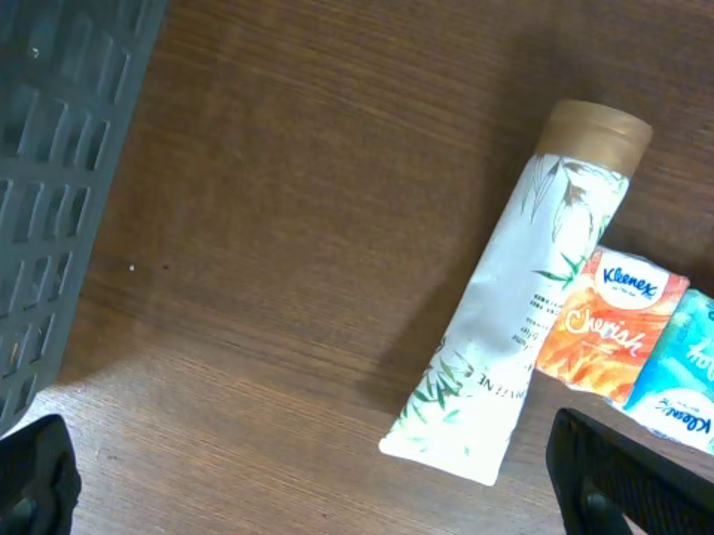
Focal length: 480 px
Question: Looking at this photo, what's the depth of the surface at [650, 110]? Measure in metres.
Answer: Depth: 0.286 metres.

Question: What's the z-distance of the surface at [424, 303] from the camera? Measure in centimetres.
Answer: Looks like 29.6 centimetres.

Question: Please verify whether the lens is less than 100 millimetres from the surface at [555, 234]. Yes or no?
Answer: no

